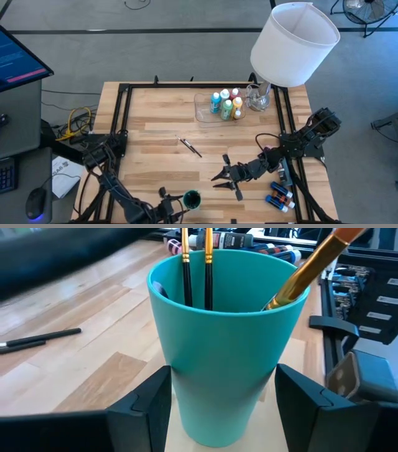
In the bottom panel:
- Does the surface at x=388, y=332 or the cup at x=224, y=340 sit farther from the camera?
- the surface at x=388, y=332
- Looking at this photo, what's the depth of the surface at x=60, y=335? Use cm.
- 26.3 centimeters
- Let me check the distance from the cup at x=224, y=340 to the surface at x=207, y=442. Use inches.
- 4.2 inches
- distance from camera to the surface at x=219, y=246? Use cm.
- 49.6 centimeters
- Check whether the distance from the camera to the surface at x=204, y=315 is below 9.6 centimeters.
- yep
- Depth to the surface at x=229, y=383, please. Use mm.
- 98 millimeters
